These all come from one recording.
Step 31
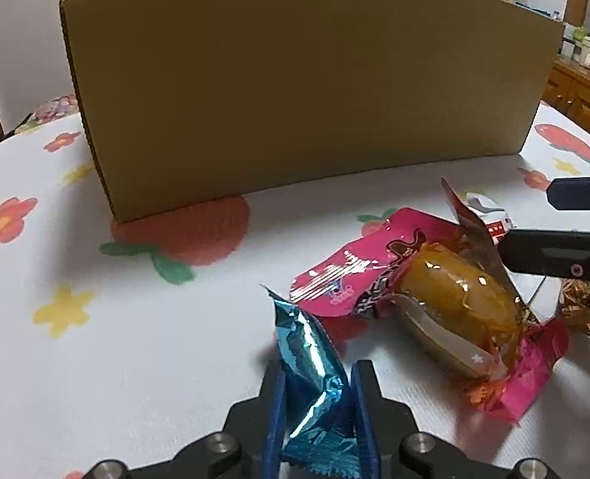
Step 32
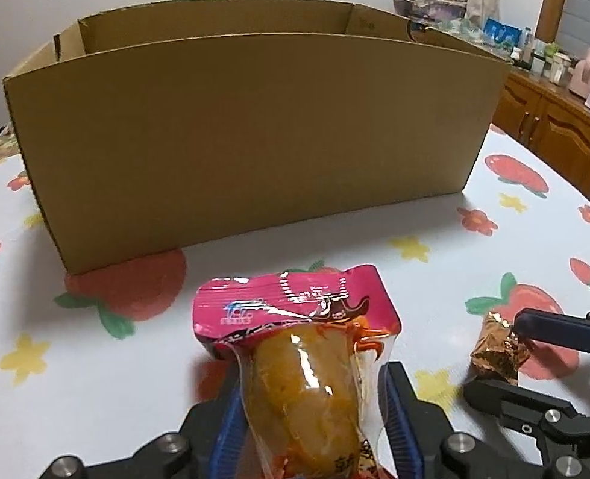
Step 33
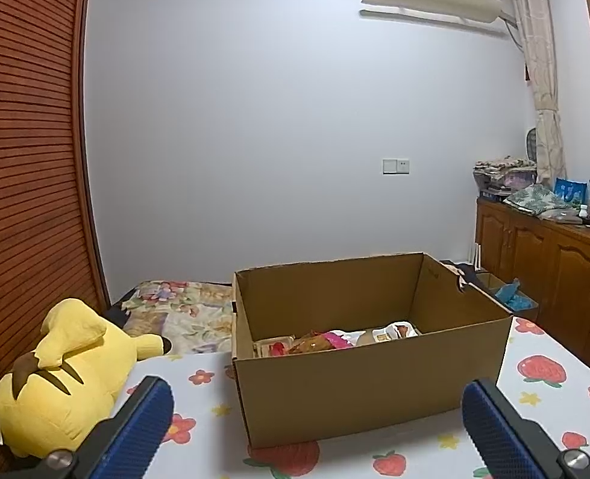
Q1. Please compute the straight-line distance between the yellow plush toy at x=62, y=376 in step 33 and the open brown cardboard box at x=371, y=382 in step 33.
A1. about 561 mm

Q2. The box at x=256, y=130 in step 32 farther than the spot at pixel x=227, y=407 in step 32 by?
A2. about 91 mm

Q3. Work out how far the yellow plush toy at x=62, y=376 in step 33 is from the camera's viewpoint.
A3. about 551 mm

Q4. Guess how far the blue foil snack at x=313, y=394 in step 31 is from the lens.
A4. about 95 mm

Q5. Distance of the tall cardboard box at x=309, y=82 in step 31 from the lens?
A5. about 168 mm

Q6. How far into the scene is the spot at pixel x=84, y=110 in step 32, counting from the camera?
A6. about 136 mm

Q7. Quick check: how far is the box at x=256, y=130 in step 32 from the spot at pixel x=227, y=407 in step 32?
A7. about 134 mm

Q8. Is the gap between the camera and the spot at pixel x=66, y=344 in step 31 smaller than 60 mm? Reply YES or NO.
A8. NO

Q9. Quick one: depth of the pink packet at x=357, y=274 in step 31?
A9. about 133 mm

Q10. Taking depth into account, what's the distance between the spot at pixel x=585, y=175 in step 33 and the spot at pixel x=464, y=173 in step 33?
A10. about 811 mm

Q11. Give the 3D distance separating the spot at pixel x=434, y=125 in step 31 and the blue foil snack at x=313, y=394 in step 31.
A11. about 184 mm

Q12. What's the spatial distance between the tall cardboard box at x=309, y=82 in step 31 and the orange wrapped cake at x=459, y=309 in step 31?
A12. about 124 mm

